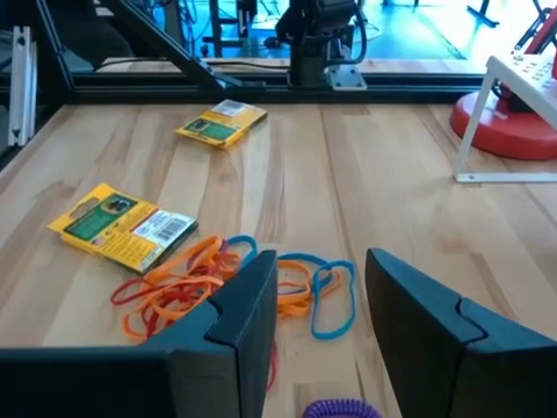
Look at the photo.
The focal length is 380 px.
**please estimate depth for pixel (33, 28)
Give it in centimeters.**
48.3 cm

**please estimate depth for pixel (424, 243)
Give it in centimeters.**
34.4 cm

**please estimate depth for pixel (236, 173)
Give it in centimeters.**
42.4 cm

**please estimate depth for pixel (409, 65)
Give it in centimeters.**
64.6 cm

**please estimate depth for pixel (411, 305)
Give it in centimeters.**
7.6 cm

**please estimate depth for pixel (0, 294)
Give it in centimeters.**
30.5 cm

